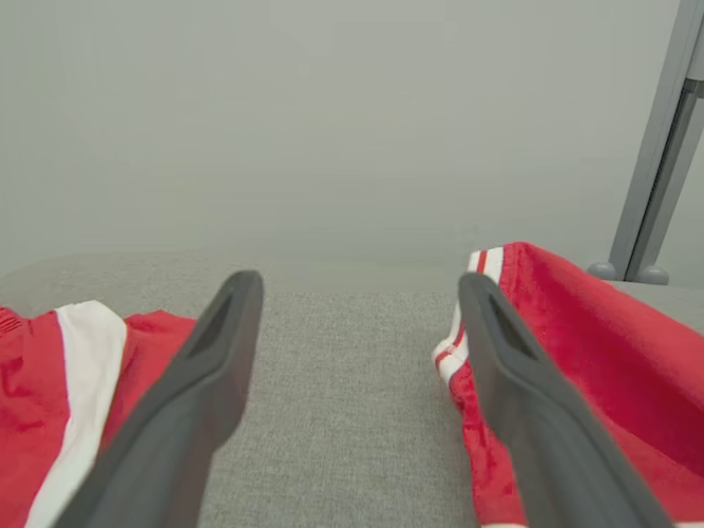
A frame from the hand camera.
[INFO] the spot at pixel x=214, y=328 depth value: 9.0 centimeters
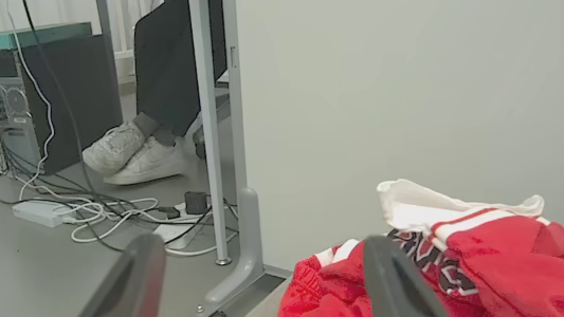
[INFO] the spot at pixel x=497, y=106 depth value: 73.0 centimeters
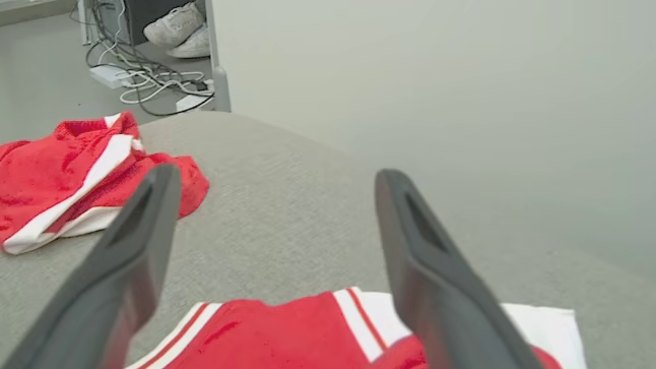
[INFO] the spot at pixel x=634, y=191 depth value: 57.5 centimeters
